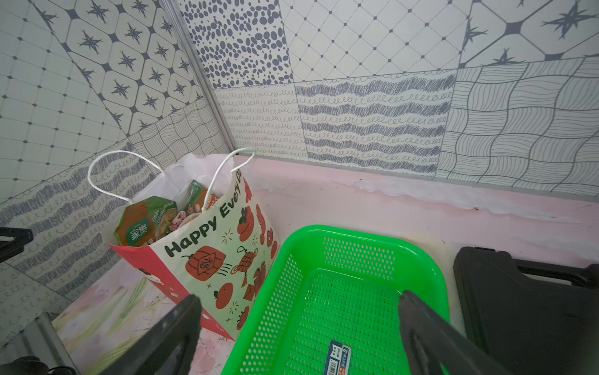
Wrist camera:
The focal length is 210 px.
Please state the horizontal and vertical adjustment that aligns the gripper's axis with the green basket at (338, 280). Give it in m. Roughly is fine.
The in-plane displacement from the gripper axis to the green basket at (338, 280) amounts to 0.08 m right and 0.27 m down.
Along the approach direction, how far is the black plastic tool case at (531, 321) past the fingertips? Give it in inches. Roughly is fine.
Around 4 in forward.
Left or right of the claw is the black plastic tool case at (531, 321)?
For the black plastic tool case at (531, 321), it's right.
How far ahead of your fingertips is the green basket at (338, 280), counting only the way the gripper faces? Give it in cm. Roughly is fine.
Something like 24 cm.
